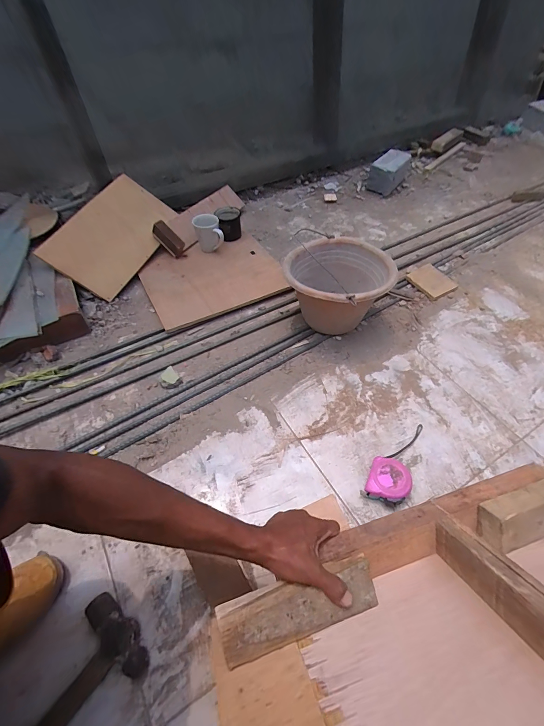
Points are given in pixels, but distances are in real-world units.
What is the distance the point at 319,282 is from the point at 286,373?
0.289 m

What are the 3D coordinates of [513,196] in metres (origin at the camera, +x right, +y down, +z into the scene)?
(0.995, -0.684, 1.357)

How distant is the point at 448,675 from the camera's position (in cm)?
32.6

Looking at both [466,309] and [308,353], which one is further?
[466,309]

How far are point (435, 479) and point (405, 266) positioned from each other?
70.1 cm

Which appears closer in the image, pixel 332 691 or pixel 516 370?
pixel 332 691

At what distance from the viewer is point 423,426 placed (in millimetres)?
717

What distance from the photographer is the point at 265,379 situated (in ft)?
2.631

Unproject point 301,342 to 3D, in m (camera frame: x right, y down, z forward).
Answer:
(0.078, -0.054, 0.870)

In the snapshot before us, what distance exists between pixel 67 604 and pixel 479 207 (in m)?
1.706

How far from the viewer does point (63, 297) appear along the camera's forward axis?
2.945ft

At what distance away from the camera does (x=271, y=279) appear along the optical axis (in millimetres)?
1001

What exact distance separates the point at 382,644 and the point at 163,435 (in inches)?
20.30

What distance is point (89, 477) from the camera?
0.311 m

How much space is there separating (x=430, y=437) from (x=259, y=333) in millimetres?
480

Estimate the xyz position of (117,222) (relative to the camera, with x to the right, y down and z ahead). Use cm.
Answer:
(-50.7, -46.2, 108.6)

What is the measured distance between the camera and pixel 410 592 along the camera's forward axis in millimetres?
410

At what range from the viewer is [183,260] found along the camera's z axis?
1101mm

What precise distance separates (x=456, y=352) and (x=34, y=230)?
1.357 m

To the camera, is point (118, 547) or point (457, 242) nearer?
point (118, 547)

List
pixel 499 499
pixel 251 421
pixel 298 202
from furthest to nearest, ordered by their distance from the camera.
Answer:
1. pixel 298 202
2. pixel 251 421
3. pixel 499 499

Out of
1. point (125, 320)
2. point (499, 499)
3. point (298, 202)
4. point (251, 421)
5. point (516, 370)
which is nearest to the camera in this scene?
point (499, 499)

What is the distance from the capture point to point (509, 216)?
4.152ft
